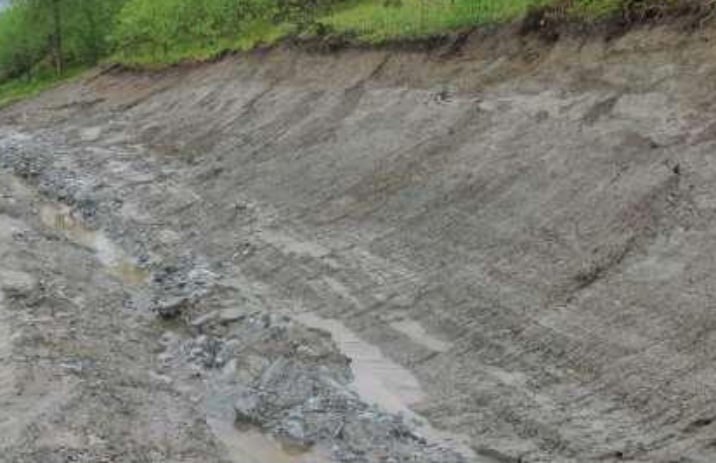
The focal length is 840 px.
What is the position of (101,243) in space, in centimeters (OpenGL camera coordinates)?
(-454, -21, -1460)

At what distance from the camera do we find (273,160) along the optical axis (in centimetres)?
1651

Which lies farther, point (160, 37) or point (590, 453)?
point (160, 37)

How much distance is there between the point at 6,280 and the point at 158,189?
7.31 metres

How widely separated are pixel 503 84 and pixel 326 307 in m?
5.30

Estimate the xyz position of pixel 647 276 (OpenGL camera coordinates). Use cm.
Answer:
(268, -42, -814)

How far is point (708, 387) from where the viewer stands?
6.64 metres

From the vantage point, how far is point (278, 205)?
14271 millimetres

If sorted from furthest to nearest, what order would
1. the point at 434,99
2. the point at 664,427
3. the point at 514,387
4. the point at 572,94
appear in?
1. the point at 434,99
2. the point at 572,94
3. the point at 514,387
4. the point at 664,427

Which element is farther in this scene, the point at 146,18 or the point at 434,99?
the point at 146,18

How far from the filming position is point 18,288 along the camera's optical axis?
10.1m

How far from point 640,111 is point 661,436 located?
532 cm

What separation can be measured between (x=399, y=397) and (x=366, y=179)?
592cm

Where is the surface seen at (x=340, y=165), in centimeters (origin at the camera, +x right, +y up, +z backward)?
(-31, 113, -1452)

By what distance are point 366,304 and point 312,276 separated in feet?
4.44

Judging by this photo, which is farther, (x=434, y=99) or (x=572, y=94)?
(x=434, y=99)

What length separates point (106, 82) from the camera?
3599 centimetres

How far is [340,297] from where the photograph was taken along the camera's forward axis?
1043cm

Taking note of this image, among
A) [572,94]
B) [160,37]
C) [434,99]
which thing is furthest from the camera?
[160,37]

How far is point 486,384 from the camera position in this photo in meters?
7.85

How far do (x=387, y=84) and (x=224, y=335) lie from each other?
836 cm

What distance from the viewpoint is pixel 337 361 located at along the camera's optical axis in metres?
8.73

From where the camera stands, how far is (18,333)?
842 cm
